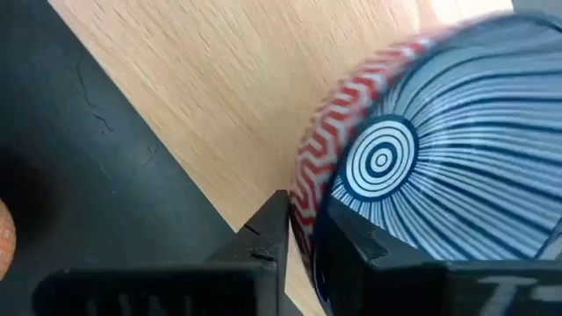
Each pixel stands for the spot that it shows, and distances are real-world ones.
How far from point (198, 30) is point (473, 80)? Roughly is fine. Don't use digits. Eleven centimetres.
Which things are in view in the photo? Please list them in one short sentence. In view are a patterned bowl, a black gripper, a light wooden board, a dark surface and part of an orange rounded object.
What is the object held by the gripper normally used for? It appears to be a bowl, which is normally used for holding or serving food.
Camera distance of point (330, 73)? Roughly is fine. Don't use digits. Fourteen centimetres.
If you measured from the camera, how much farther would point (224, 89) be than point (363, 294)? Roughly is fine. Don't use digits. Seven centimetres.
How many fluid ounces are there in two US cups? 16 fluid ounces
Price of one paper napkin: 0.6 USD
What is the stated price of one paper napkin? 0.6 USD
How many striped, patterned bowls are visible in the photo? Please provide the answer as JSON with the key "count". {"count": 1}
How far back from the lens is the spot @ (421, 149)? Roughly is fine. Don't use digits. Twelve centimetres.
